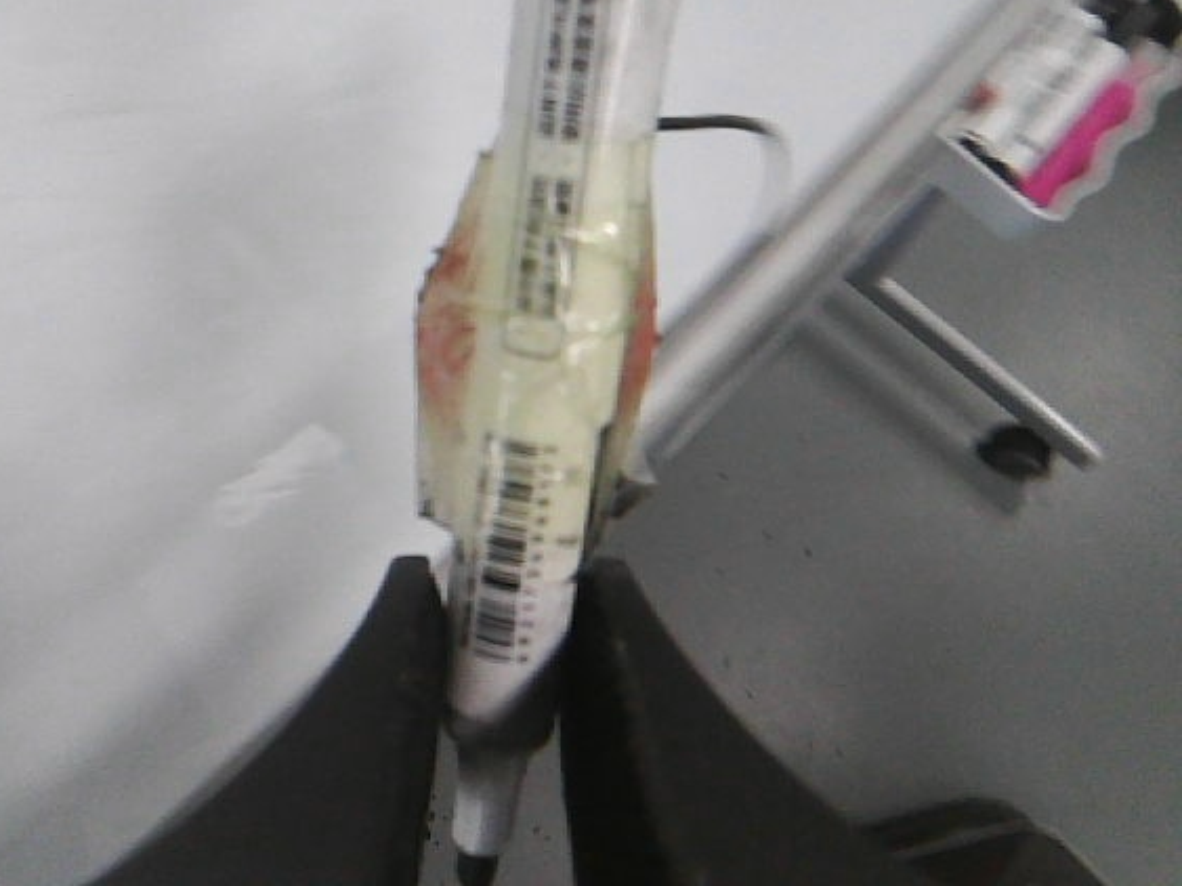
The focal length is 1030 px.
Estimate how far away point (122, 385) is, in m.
0.17
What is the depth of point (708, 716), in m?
0.08
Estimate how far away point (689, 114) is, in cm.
23.1
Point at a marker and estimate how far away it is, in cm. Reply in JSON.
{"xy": [536, 313], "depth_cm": 9.5}
